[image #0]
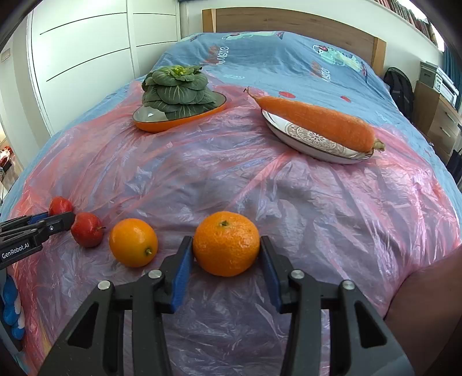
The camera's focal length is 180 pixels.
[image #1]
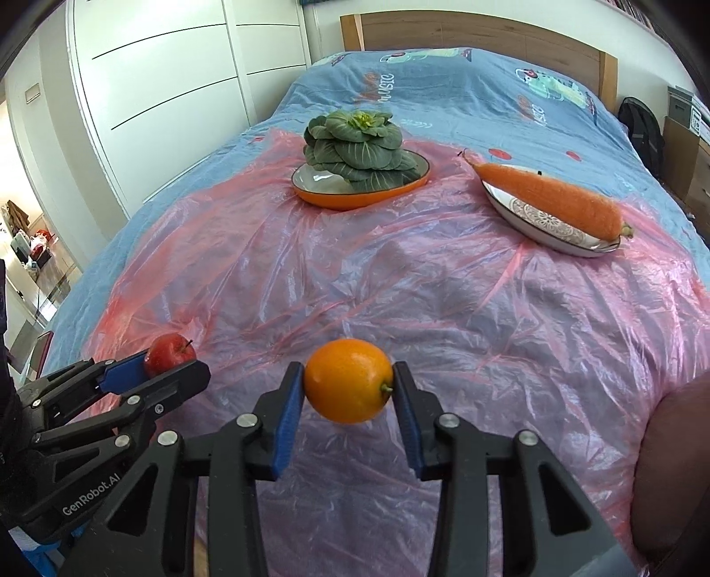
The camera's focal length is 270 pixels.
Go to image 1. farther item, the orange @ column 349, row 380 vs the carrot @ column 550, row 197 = the carrot
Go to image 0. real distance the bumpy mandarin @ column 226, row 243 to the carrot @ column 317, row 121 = 208 millimeters
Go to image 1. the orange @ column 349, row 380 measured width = 37 millimeters
